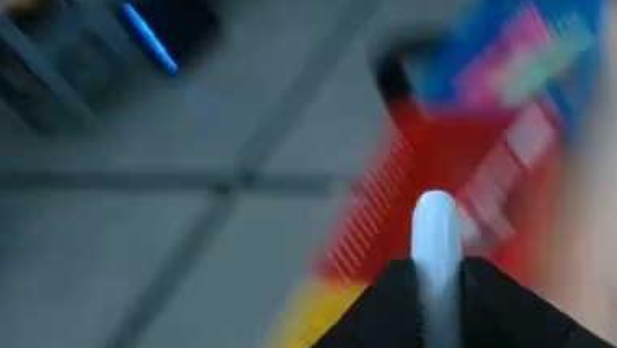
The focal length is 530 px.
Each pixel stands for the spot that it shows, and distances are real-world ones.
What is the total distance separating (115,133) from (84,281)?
1.23 meters

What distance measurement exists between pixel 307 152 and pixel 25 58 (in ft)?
6.36

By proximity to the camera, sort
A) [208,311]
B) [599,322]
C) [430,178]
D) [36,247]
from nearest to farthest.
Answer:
[599,322] → [430,178] → [208,311] → [36,247]

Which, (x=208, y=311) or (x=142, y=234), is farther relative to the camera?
(x=142, y=234)

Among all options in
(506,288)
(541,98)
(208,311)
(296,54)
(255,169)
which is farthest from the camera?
(296,54)

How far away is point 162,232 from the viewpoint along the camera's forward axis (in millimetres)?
2186

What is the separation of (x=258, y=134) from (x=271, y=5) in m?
1.56

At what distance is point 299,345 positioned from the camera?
28.0cm

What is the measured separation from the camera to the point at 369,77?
7.761ft

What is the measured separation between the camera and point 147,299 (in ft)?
6.27

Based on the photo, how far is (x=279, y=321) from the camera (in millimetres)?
1541

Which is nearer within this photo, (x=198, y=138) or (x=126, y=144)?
(x=198, y=138)

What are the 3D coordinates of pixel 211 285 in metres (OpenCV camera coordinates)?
(-0.313, 0.369, 1.809)

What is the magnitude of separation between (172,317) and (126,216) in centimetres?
78.1

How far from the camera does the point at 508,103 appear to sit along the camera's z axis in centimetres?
33.2

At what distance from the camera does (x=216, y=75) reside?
317.6 cm

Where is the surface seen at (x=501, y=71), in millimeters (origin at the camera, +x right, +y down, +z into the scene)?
(151, -81, 397)

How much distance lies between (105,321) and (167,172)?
2.653 feet

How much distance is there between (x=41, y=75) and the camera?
3242 mm

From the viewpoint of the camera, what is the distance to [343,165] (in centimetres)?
196.8

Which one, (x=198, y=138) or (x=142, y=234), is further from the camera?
(x=198, y=138)

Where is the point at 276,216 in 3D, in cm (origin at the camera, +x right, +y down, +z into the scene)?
(-10.6, 15.2, 192.1)

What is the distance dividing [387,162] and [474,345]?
27.4cm
